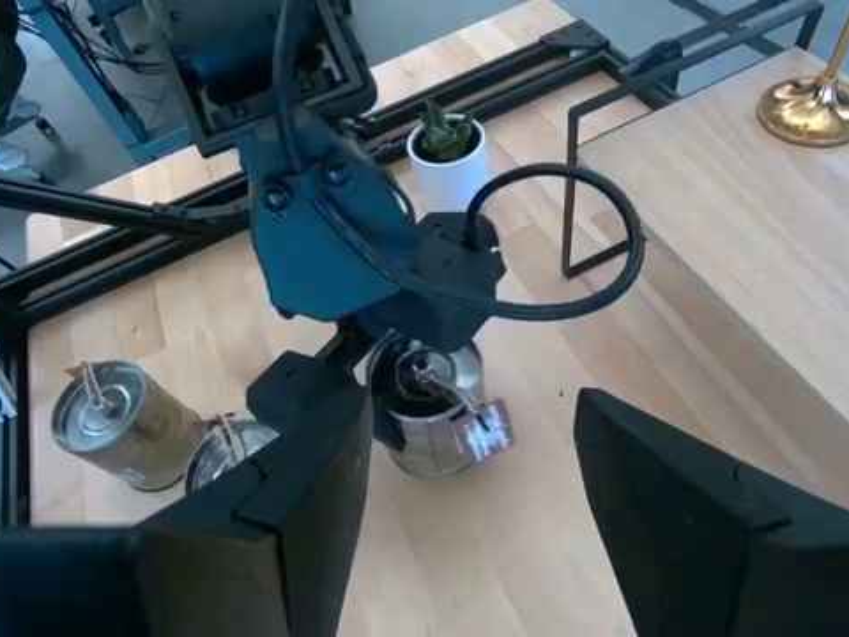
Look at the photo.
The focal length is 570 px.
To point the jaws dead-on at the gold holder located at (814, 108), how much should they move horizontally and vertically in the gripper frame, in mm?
Move the gripper 243 millimetres right and 51 millimetres up.
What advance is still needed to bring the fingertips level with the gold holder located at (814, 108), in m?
Roughly 0.300 metres.
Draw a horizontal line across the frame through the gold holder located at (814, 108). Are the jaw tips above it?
No.
